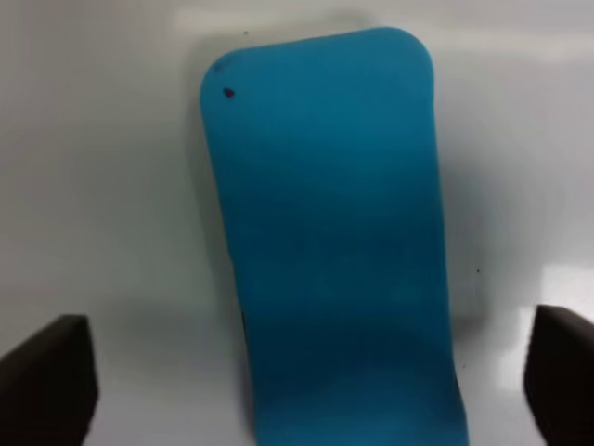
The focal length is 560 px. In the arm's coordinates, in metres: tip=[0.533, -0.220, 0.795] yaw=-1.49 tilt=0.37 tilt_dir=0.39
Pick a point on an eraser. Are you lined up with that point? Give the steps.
Eraser: at (325, 242)
Going straight down, the gripper lands at: (315, 339)
Error right in the picture: about 0.002 m
Error up in the picture: about 0.025 m
Picture right, in the arm's axes = (cos(yaw), sin(yaw)) = (cos(-1.49), sin(-1.49)) = (0.081, -0.997)
Picture up, in the arm's axes = (-sin(yaw), cos(yaw)) = (0.997, 0.081)
Move = error right * picture right + error up * picture up = 0.002 * (0.081, -0.997) + 0.025 * (0.997, 0.081) = (0.025, 0.000) m
Target = tip + move = (0.533, -0.220) + (0.025, 0.000) = (0.558, -0.220) m
Distance to move = sqrt(0.025^2 + 0.000^2) = 0.025 m
Lined up (within 0.02 m)? 0.025 >= 0.02, so no
